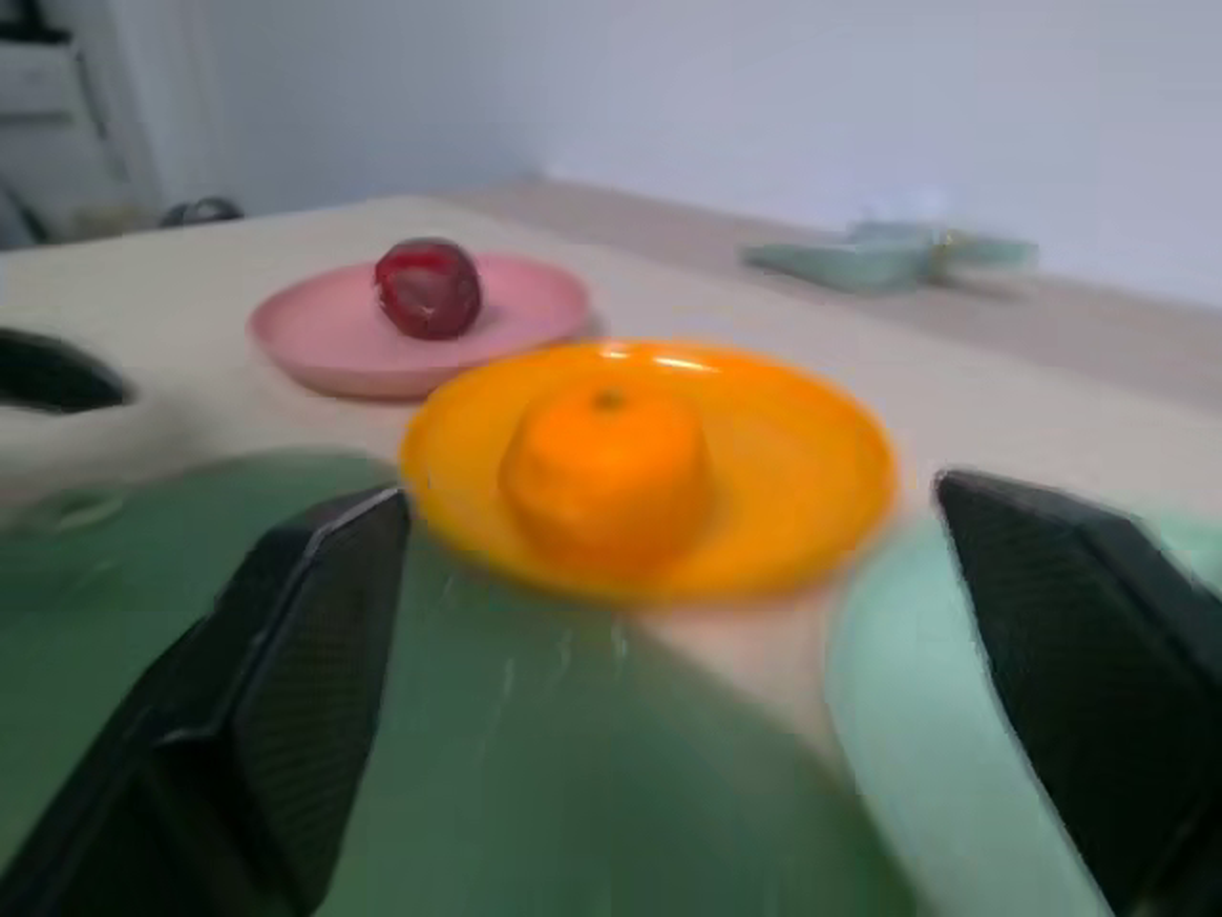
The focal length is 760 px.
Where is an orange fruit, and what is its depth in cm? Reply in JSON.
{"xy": [604, 469], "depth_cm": 22.7}
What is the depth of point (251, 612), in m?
0.064
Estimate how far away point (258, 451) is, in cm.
32.7
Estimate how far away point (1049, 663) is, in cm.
7.5
